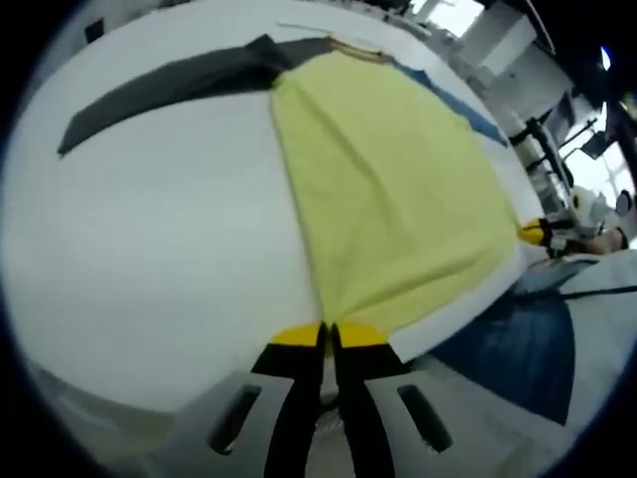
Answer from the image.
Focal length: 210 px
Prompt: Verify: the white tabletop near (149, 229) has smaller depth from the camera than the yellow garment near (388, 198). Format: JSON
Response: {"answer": true}

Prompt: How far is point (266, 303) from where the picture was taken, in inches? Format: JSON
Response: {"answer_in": 4.6}

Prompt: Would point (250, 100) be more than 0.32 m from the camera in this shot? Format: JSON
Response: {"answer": false}

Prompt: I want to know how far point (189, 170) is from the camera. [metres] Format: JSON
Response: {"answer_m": 0.127}

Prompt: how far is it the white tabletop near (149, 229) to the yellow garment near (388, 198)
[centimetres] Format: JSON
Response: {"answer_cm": 18.3}

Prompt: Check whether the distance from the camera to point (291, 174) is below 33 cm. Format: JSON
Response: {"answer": true}

